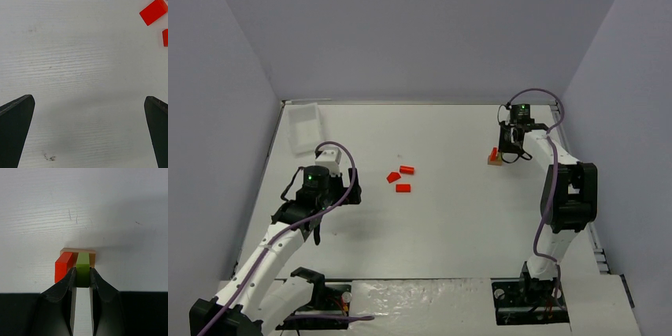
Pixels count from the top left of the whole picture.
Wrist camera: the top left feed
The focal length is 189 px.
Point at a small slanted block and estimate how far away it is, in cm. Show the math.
Position in the image: (154, 11)
Edge pixels: (143, 19), (165, 3)
Apparent span = √((165 − 143)² + (19 − 3)²) = 27 px
Real span ≈ 3.9 cm
Distance = focal length × real span / apparent span = 189 × 3.9 / 27 = 27.3 cm
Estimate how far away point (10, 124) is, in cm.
11.0
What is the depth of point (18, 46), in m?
0.267
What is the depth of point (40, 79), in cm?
26.9
